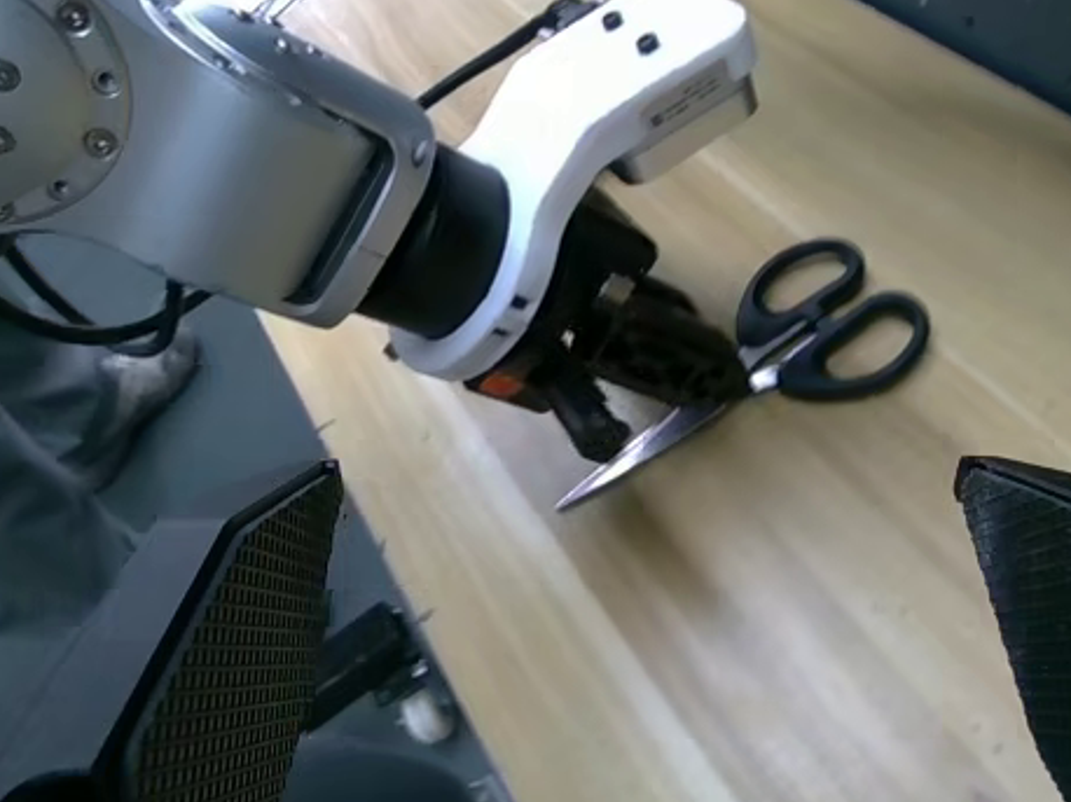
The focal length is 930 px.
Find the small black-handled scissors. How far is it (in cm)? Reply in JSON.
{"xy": [789, 344], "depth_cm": 30.9}
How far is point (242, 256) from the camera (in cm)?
20.0
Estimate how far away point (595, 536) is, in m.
0.30
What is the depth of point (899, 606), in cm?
25.9
